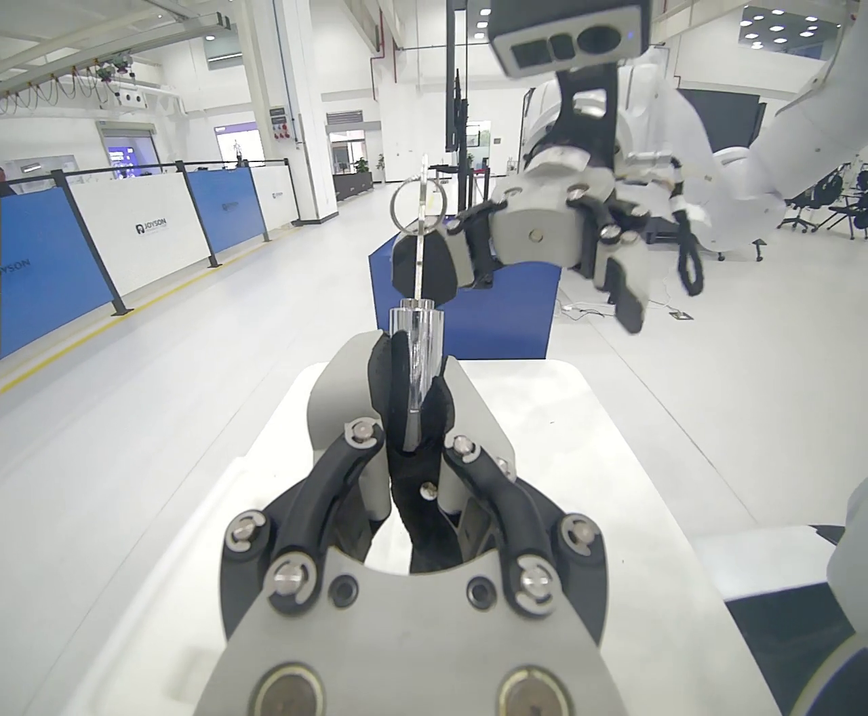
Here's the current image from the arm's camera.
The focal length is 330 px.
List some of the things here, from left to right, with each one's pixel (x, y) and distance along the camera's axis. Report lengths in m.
white barrier panel: [144, 230], 2.987 m
blue barrier panel: [226, 202], 4.084 m
white barrier panel: [273, 185], 5.044 m
blue barrier panel: [512, 319], 0.711 m

